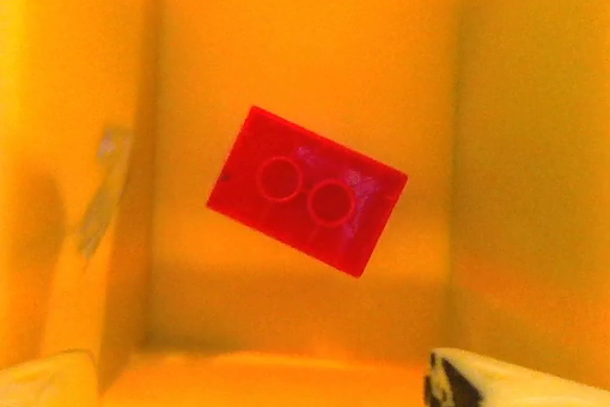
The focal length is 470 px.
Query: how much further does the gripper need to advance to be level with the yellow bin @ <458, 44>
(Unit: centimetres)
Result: 8.7
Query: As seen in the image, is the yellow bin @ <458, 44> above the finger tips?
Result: yes
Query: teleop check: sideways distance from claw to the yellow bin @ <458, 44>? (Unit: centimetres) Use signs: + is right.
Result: 6.4
